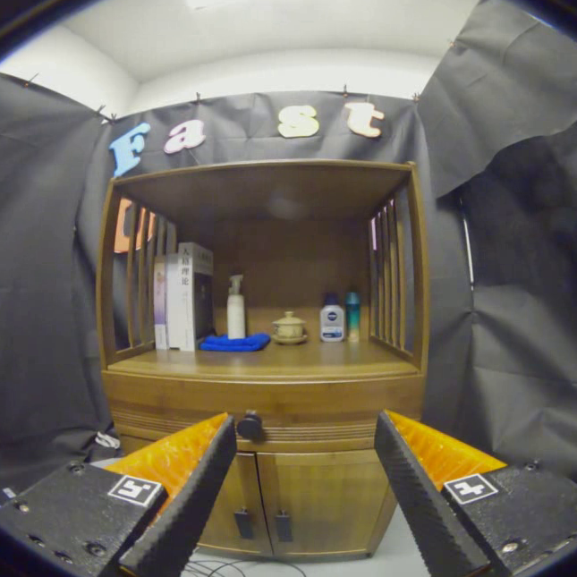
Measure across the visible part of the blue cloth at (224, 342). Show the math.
Physical size ≈ 14.8 cm
Endpoints: (202, 342), (267, 342)
Size in the image = 267 − 202 = 65 px
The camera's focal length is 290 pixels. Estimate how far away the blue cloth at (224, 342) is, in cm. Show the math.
Depth = focal length × physical size / size in the image = 290 × 14.8 / 65 = 66.0 cm
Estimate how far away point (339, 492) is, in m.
0.407
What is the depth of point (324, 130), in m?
0.980
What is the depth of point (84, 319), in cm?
100.2
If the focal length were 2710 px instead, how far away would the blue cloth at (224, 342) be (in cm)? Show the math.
Depth = focal length × physical size / size in the image = 2710 × 14.8 / 65 = 617.0 cm
